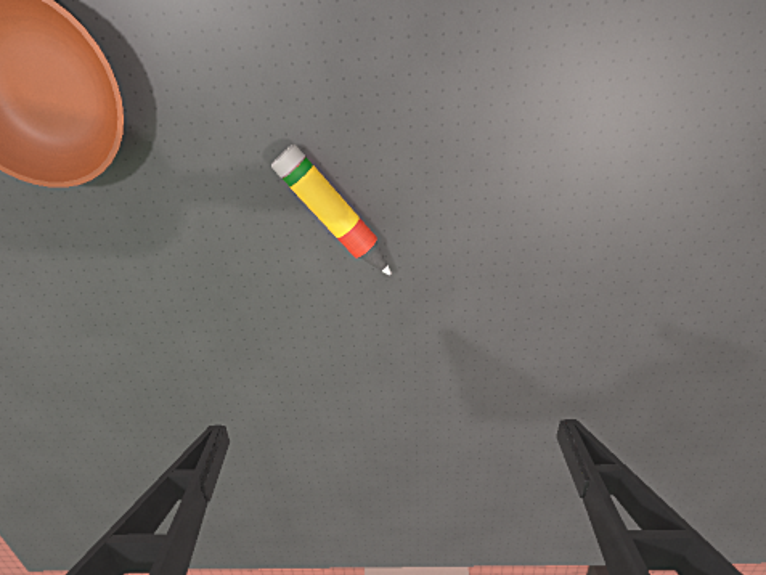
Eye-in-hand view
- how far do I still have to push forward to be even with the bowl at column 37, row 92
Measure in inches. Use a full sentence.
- Looking down the gripper's axis, the fingertips are behind the bowl at column 37, row 92 by 6.8 in.
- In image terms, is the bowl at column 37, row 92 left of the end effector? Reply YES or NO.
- YES
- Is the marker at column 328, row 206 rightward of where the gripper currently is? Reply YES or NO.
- NO
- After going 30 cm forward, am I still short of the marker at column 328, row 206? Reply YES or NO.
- NO
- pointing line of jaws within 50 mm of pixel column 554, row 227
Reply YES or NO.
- NO
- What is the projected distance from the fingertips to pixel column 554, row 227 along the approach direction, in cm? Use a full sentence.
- The approach-axis offset between the TCP and pixel column 554, row 227 is 17.2 cm.
